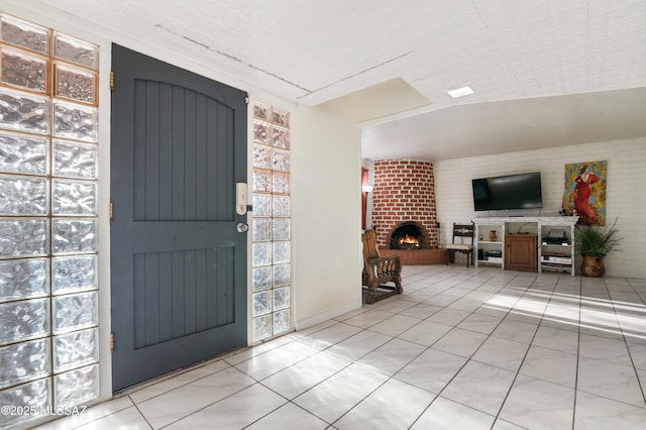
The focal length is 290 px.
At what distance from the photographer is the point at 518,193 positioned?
649 cm

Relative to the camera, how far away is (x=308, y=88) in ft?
8.53

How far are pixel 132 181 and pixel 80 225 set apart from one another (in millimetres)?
388

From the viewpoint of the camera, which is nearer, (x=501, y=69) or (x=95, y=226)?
(x=95, y=226)

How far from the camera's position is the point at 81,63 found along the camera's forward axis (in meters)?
1.72

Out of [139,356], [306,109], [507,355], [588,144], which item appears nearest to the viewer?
[139,356]

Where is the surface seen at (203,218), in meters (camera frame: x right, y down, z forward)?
(-0.93, 0.03, 2.26)

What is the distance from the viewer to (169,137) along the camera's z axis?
2.08 m

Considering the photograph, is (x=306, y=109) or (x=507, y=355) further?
(x=306, y=109)

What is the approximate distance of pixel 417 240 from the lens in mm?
7566

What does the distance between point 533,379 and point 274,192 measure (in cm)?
245

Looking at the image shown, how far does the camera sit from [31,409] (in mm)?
1535

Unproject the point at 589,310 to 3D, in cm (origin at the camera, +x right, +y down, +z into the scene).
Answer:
(323, 115, 352)

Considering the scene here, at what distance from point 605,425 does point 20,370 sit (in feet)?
10.0

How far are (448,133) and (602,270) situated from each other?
4.04 metres

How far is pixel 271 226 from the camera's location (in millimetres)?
2717

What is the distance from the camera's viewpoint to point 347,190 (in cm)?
357

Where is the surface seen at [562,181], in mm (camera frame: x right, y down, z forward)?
(5127, -723, 6223)

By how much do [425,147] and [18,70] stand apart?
617 cm

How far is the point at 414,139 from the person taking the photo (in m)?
5.67

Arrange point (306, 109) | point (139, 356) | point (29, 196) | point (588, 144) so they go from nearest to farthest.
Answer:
1. point (29, 196)
2. point (139, 356)
3. point (306, 109)
4. point (588, 144)

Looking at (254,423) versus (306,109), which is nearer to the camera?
(254,423)

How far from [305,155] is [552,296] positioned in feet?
13.5
